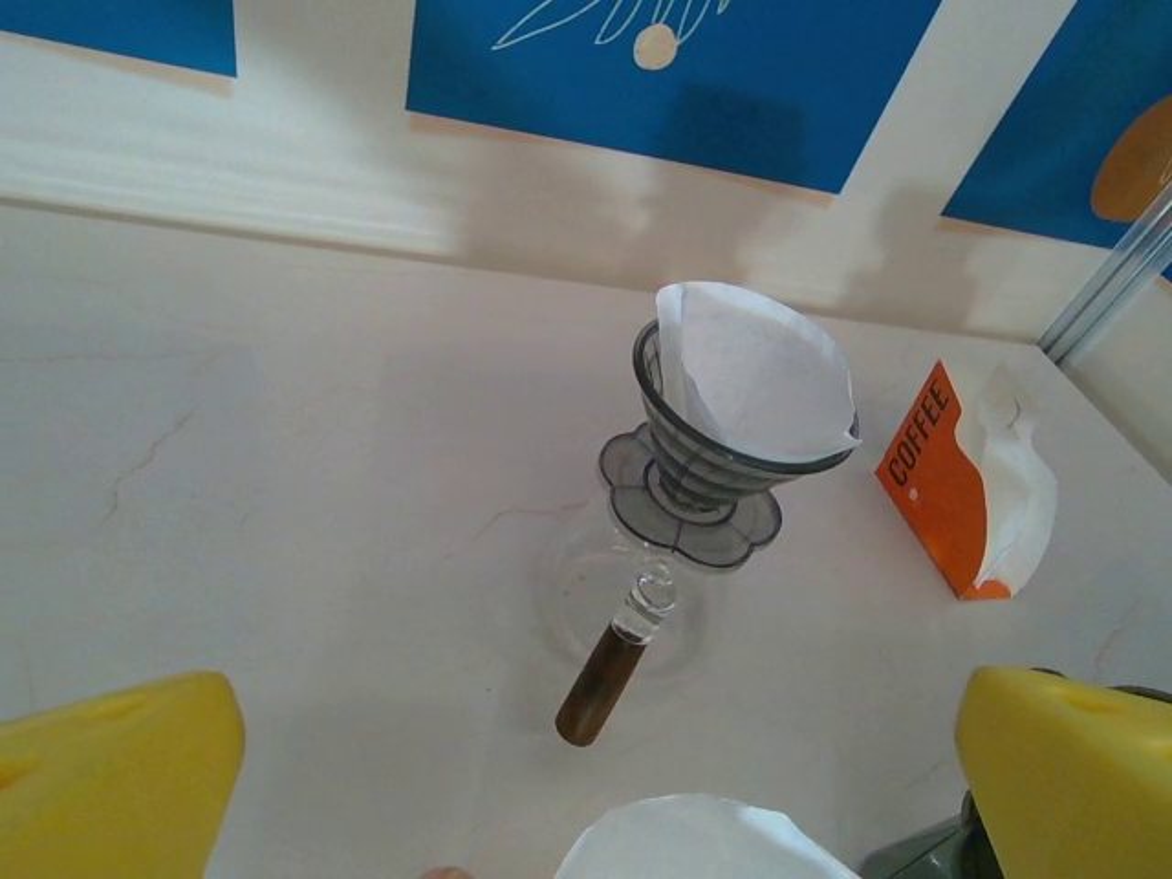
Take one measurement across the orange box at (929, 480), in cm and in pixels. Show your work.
Real size ≈ 14.5 cm
Endpoints: (910, 411), (964, 599)
Size in the image = √((964 - 910)² + (599 - 411)²) = 196 px
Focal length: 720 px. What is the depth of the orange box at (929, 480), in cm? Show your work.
Depth = focal length · real size / size in the image = 720 · 14.5 / 196 = 53.3 cm
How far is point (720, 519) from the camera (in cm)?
35.5
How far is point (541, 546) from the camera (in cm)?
46.2
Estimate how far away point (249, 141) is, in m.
0.58
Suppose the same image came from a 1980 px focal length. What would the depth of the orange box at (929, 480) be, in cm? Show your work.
Depth = focal length · real size / size in the image = 1980 · 14.5 / 196 = 146.5 cm
